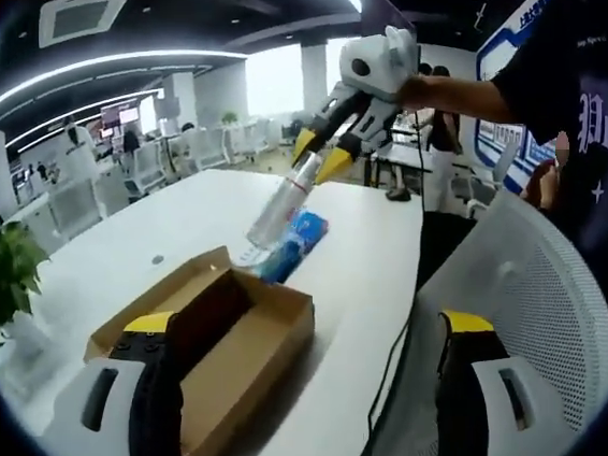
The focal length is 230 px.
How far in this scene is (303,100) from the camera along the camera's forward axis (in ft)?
15.55

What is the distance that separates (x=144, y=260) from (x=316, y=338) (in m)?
0.50

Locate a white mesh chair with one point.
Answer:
(516, 324)

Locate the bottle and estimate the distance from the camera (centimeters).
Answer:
(277,203), 24.1 centimeters

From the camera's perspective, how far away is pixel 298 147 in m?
0.25

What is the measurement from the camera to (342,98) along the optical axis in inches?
9.31

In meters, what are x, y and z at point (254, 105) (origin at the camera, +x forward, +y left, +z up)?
(5.165, 1.292, 3.116)

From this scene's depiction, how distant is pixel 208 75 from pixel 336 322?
7.22 m

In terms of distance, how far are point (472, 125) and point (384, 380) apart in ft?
16.11

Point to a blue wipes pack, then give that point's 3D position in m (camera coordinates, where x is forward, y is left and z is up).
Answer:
(298, 240), at (0.507, 0.013, -0.027)

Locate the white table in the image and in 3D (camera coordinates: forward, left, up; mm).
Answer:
(364, 291), at (419, -117, -124)

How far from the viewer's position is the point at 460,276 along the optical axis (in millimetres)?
290

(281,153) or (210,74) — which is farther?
(210,74)

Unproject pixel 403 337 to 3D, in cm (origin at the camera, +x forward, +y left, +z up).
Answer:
(32.1, -16.3, -18.2)

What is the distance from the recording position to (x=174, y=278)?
0.41m

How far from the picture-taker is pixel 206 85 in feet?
17.43

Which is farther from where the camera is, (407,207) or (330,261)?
(407,207)

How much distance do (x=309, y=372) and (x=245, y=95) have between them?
626.5 cm

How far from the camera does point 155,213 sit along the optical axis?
2.528 feet

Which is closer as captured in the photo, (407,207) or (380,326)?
(380,326)

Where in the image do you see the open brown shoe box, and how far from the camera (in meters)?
(233, 340), 0.331 meters

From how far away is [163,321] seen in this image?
0.09m
